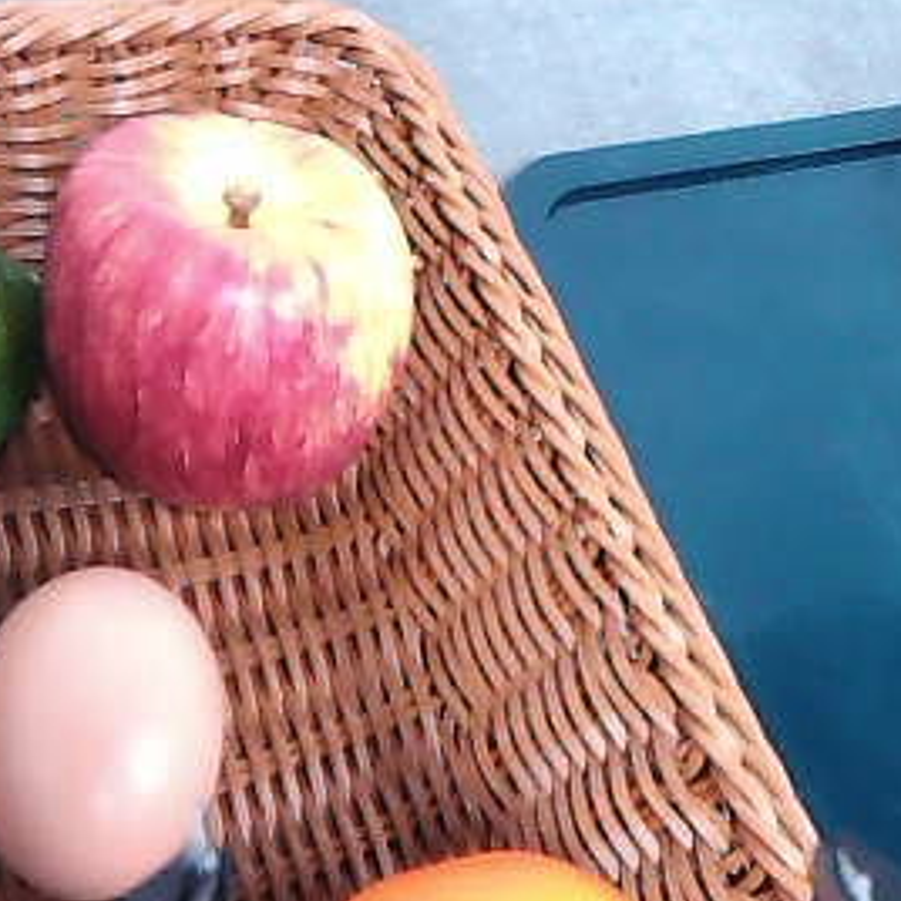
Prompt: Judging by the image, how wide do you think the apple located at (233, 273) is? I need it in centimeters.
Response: 6.8 cm or so.

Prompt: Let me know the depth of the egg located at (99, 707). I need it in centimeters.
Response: Roughly 25.6 cm.

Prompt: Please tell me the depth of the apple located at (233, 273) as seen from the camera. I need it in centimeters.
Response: The apple located at (233, 273) sits about 27.1 cm away.

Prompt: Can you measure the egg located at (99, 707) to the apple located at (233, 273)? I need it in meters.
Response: That's roughly 0.079 m.

